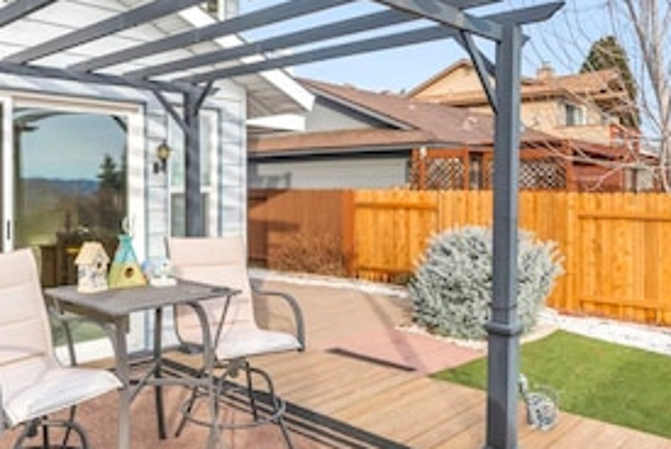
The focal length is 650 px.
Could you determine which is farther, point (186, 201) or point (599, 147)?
point (599, 147)

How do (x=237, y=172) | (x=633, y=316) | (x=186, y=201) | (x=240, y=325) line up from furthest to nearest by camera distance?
(x=633, y=316) > (x=237, y=172) > (x=186, y=201) > (x=240, y=325)

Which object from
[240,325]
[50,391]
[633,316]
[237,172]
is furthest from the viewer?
[633,316]

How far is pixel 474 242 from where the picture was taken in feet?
22.3

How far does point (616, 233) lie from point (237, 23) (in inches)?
241

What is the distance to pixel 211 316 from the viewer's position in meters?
4.37

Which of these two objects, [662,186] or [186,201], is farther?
[662,186]

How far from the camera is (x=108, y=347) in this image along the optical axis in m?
5.44

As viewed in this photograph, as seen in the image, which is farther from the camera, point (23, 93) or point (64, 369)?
point (23, 93)

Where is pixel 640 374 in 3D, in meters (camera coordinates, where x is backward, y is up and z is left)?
(-5.68, -1.23, -2.52)

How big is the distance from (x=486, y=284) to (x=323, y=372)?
209 cm

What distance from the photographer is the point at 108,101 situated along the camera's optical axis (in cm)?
525

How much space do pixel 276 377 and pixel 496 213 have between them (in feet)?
7.92

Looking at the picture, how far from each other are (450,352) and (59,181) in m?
3.74

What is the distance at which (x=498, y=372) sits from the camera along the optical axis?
11.9 feet

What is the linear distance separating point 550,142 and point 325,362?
711 cm

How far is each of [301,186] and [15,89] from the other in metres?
9.27

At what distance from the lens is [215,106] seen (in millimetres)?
6153

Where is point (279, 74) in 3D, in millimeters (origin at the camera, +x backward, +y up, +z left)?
(-6076, 1441, 557)

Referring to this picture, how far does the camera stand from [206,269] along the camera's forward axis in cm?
437

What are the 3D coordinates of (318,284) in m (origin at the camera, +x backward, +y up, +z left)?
(-10.28, -0.92, 0.31)

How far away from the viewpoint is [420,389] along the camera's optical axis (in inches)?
193

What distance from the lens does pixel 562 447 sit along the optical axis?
3.93m
